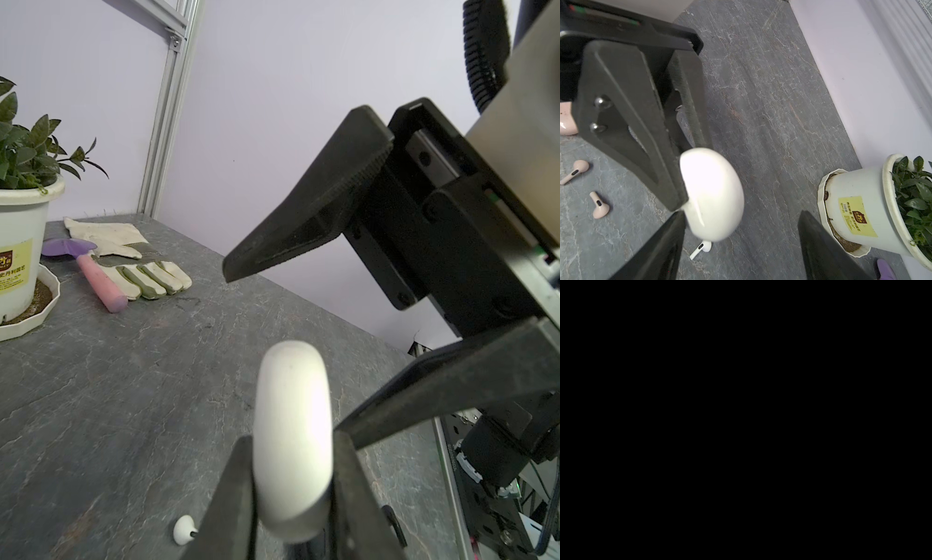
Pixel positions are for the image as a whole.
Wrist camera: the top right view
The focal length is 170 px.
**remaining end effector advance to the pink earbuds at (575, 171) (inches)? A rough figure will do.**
4 inches in the pointing direction.

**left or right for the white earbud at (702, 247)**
Left, I think.

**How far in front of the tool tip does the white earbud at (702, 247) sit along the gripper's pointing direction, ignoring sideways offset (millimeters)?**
79 millimeters in the pointing direction.

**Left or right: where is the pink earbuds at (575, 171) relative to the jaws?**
Pretty sure it's left.

